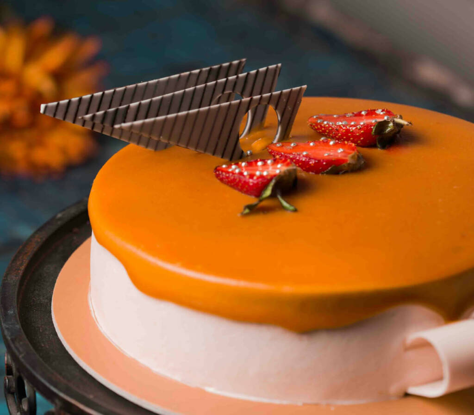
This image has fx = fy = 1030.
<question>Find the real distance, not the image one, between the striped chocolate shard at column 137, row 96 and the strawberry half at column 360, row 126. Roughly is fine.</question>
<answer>9 cm</answer>
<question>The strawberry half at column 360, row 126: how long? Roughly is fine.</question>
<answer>4 cm</answer>
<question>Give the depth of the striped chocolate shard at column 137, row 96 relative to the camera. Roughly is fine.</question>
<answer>39 cm</answer>
